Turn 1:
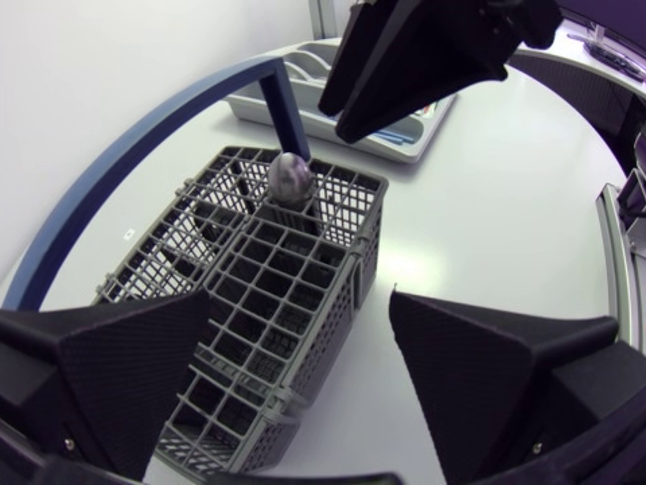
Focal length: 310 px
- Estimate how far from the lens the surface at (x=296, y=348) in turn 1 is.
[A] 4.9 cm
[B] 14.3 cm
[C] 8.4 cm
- B
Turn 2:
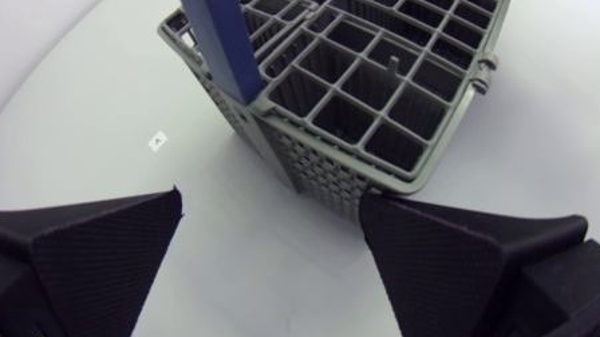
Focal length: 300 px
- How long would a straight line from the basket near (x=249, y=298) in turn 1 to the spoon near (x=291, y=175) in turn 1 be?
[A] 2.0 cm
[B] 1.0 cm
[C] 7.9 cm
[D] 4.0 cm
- C
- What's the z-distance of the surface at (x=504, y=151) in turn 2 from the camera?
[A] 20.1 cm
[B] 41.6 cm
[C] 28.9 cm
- A
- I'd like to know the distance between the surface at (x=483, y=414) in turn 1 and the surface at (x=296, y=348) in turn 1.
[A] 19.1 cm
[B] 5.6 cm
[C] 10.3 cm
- C
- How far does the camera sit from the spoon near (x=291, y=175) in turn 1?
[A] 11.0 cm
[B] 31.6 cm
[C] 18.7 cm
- C
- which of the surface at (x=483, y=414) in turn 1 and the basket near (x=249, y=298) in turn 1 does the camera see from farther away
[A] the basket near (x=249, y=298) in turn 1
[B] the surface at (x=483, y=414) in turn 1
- A
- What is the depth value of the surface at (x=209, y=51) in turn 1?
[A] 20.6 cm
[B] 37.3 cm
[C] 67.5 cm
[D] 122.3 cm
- C
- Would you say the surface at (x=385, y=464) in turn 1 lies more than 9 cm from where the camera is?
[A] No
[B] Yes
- B
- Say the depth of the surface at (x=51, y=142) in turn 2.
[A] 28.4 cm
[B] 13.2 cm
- A
